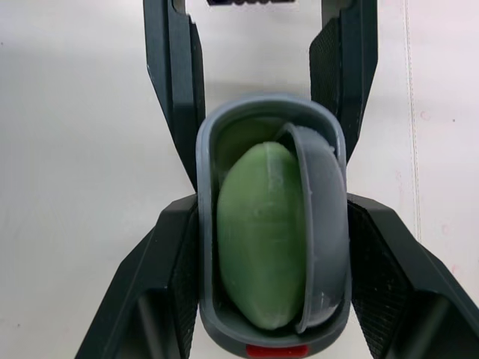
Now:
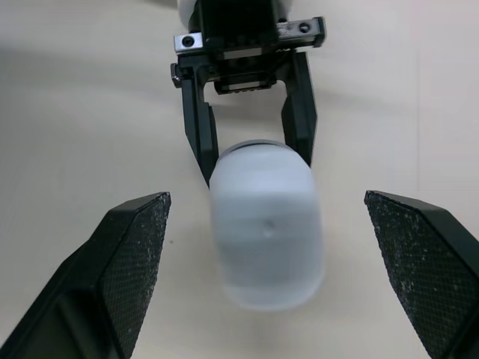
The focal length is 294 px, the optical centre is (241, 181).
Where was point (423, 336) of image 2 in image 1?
on the gripper
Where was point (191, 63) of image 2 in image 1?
moved
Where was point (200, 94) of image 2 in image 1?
moved
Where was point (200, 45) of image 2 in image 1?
moved
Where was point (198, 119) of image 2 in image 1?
moved
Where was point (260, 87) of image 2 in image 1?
moved
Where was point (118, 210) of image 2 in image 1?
on the gripper
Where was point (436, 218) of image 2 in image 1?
on the gripper
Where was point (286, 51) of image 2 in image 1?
moved
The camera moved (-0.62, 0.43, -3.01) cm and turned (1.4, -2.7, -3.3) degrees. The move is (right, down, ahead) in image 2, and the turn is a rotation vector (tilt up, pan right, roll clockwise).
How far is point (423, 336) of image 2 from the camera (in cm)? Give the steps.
Match in image 1: it moves with the camera, so can't triangulate
Estimated depth ~ 7.2 cm
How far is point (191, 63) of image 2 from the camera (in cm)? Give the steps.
Match in image 1: it moved, so can't triangulate
Estimated depth ~ 16.1 cm
